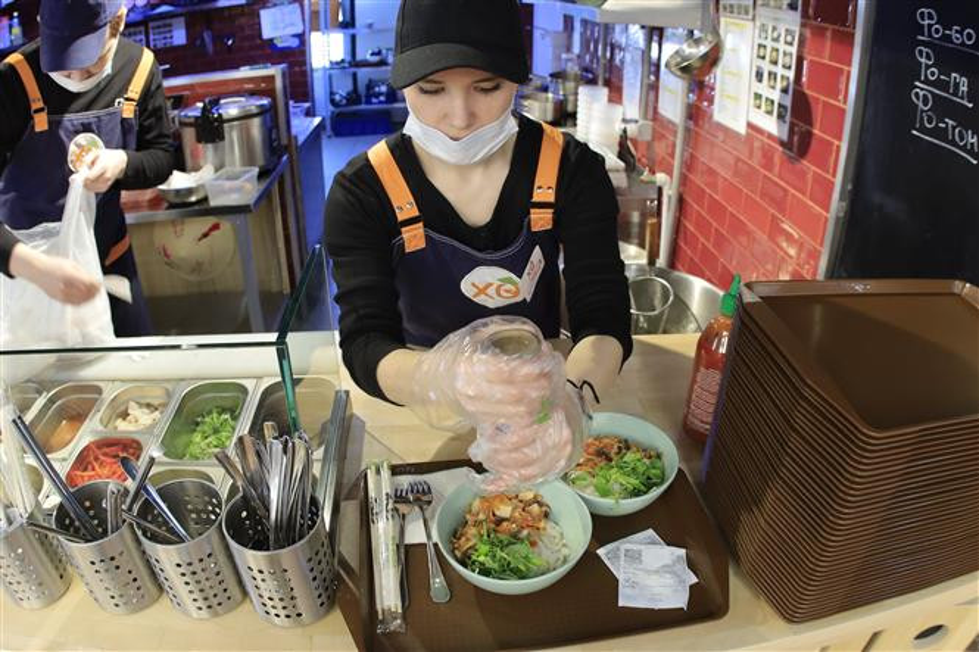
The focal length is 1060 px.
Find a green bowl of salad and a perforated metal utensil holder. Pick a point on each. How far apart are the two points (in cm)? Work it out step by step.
Green bowl of salad: pixel (513, 536), depth ≈ 124.4 cm
Perforated metal utensil holder: pixel (196, 558), depth ≈ 113.9 cm
Gap in the image plane ≈ 34.2 cm
Depth gap = 124.4 − 113.9 = 10.5 cm
Total distance = √(gap in the image plane² + depth gap²) = √(34.2² + 10.5²) = 35.8 cm
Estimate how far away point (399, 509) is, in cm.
128.8
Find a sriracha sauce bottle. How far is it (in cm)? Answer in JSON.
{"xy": [710, 368], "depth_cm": 139.0}
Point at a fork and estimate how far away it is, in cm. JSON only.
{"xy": [433, 560], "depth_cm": 121.6}
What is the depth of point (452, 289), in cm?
156.4
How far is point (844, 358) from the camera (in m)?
1.184
